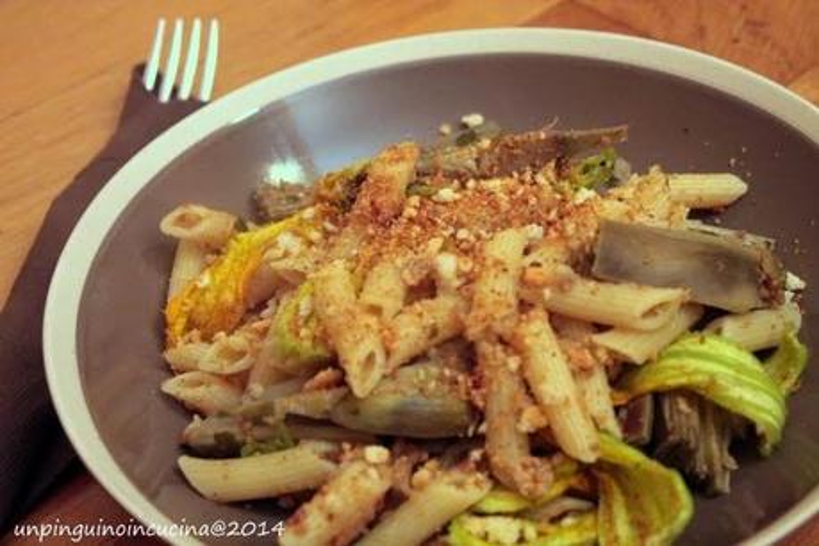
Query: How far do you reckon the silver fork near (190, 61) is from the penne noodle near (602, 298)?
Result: 24.2 cm
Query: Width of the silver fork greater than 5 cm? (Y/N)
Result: N
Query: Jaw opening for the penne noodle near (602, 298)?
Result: 1.2 cm
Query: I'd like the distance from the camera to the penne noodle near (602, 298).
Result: 47.1 cm
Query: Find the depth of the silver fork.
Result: 64.5 cm
